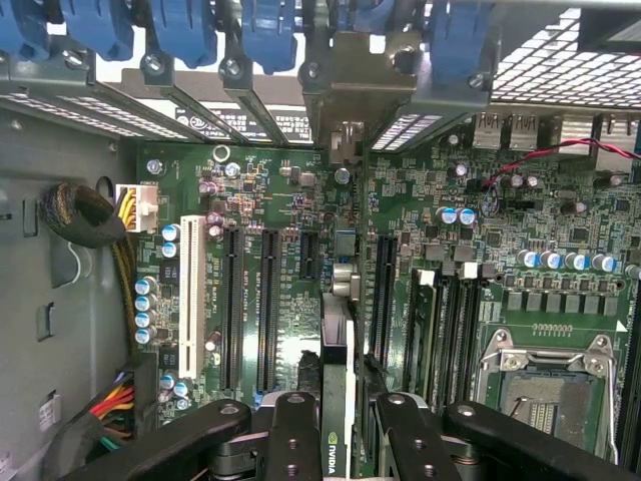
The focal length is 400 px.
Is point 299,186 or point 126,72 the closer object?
point 126,72

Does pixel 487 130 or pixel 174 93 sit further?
pixel 487 130

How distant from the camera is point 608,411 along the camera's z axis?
0.718 ft

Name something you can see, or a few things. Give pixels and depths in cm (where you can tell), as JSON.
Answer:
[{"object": "gpu", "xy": [339, 346]}, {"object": "motherboard", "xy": [481, 251], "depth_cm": 21.1}]

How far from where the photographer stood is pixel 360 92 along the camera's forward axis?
3.97 inches

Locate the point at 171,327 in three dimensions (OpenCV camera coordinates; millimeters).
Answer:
(-82, 45, 217)

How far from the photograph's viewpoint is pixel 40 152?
0.489 feet

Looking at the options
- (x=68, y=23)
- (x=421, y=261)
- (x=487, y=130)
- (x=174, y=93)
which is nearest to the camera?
(x=68, y=23)

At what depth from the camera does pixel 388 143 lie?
6.86 inches

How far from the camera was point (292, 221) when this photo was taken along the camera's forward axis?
0.211m

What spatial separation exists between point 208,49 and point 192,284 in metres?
0.137

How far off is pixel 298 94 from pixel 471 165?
4.98 inches

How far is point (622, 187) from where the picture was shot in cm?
20.7

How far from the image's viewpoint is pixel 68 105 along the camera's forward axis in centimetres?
12.6

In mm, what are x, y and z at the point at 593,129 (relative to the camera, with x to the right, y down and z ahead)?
(124, -52, 177)

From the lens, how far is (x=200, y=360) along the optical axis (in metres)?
0.213

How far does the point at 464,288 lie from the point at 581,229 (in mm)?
71

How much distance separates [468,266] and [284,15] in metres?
0.149
